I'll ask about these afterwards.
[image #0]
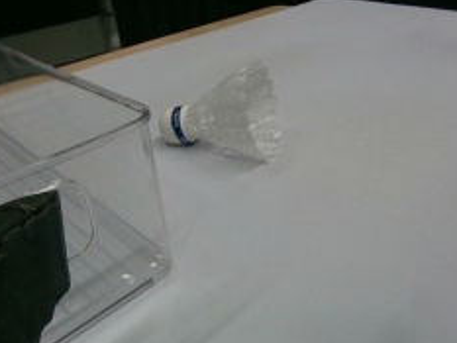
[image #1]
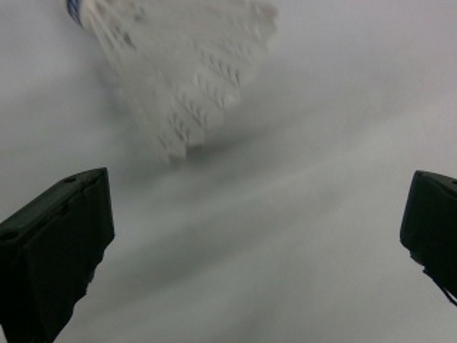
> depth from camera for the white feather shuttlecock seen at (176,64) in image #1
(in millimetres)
134 millimeters
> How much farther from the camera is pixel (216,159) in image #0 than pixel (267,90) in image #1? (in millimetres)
138 millimeters
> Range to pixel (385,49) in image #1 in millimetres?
144 millimeters
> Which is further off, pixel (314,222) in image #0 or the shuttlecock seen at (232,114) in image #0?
the shuttlecock seen at (232,114) in image #0
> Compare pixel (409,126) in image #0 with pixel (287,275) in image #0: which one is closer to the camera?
pixel (287,275) in image #0
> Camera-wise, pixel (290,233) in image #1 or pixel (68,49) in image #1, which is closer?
pixel (68,49) in image #1
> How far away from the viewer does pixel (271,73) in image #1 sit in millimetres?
139 millimeters
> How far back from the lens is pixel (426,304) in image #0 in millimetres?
170 millimeters
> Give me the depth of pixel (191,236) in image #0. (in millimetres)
214 millimeters
